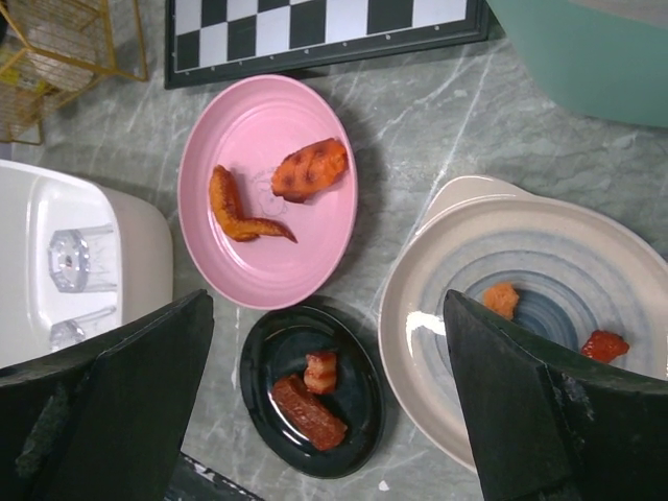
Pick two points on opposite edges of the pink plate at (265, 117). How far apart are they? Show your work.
Real size ~ 19.7 cm
Edges: (267, 75), (267, 309)
Apparent size = 309 - 75 = 234 px
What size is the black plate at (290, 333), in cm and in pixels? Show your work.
Real size ~ 14.7 cm
Edges: (272, 312), (352, 472)
Apparent size = sqrt((352 - 272)**2 + (472 - 312)**2) = 179 px
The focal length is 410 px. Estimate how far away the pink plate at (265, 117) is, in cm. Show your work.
Depth = focal length * real size / apparent size = 410 * 19.7 / 234 = 34.5 cm
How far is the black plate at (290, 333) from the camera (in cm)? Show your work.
Depth = focal length * real size / apparent size = 410 * 14.7 / 179 = 33.7 cm
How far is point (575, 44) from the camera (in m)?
0.139
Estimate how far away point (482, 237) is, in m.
0.275
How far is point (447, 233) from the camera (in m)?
0.282
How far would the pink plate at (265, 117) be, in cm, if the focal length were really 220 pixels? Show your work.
Depth = focal length * real size / apparent size = 220 * 19.7 / 234 = 18.5 cm
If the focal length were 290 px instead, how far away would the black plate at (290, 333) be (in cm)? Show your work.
Depth = focal length * real size / apparent size = 290 * 14.7 / 179 = 23.8 cm
